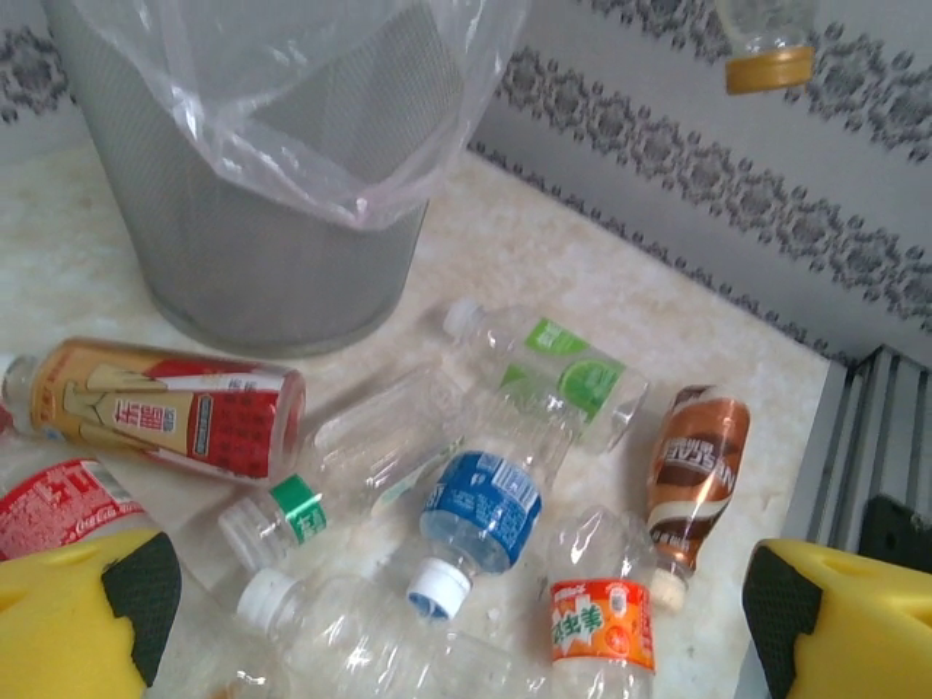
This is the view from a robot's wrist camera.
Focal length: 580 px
[request] Relative to the gripper, is the blue-labelled bottle near (481, 510) positioned on the left or the right in this image? Return JSON.
[reply] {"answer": "right"}
[request] From the camera's view, is the bag liner near (423, 102) to the right of my hand? Return JSON.
[reply] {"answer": false}
[request] i'm wondering: would 3 in forward take the fingertips past the blue-labelled bottle near (481, 510)? Return JSON.
[reply] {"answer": false}
[request] In the image, going from the blue-labelled bottle near (481, 510) to the bag liner near (423, 102), is the direction up or down? Return JSON.
[reply] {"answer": "up"}
